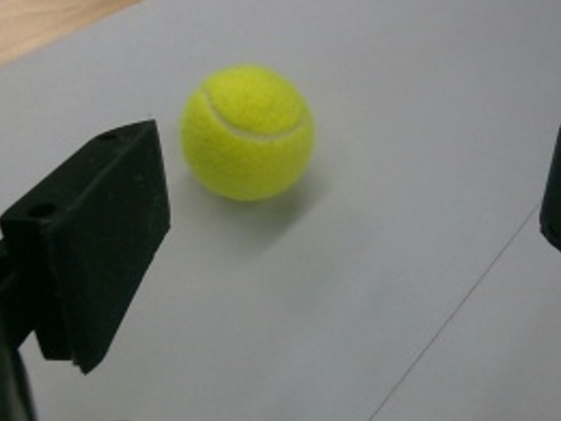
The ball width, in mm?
I'd say 63 millimeters.
